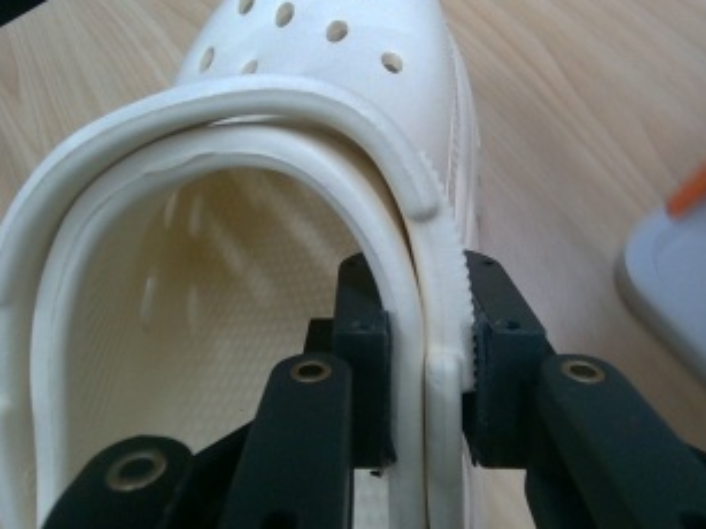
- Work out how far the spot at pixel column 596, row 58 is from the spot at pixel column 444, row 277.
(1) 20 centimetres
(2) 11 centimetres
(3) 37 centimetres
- (1) 20 centimetres
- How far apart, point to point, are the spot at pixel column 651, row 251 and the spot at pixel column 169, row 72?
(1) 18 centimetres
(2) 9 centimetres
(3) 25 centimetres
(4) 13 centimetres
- (3) 25 centimetres
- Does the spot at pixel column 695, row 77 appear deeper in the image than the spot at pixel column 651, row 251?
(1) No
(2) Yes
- (2) Yes
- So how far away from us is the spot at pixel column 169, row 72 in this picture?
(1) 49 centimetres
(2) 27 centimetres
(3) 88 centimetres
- (2) 27 centimetres
